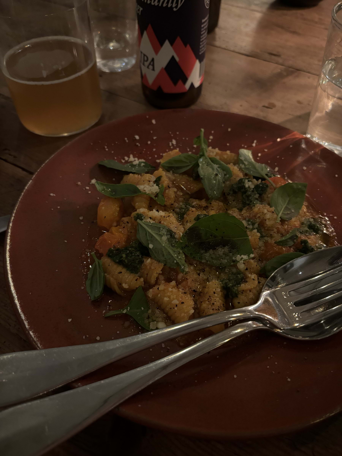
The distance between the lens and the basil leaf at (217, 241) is 35.9cm.
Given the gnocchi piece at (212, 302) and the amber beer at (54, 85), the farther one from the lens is the amber beer.
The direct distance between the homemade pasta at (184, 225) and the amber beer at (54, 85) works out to 17.8cm.
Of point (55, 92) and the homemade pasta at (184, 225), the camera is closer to the homemade pasta at (184, 225).
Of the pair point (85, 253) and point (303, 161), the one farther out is point (303, 161).
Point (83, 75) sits 44.7cm from the camera.
